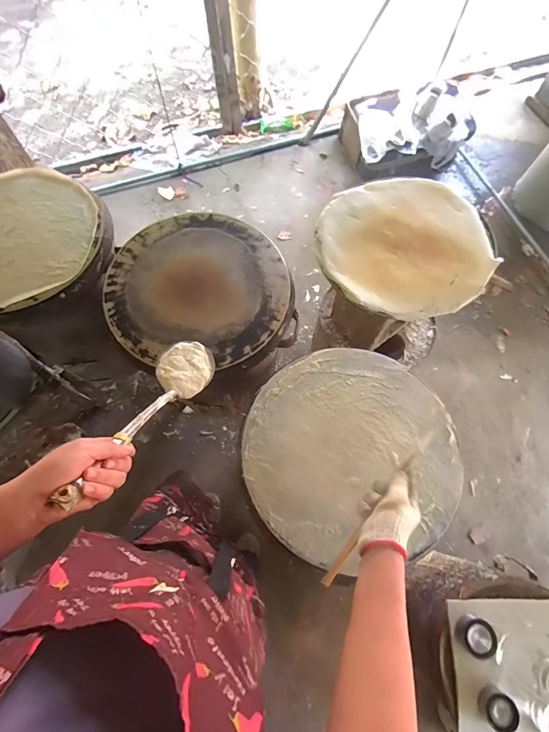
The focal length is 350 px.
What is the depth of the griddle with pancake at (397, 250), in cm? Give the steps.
Opposite edges: (317, 258), (501, 258)
Real span ≈ 40.2 cm
Span in the image = 501 − 317 = 184 px
Depth = focal length × real span / span in the image = 350 × 40.2 / 184 = 76.5 cm
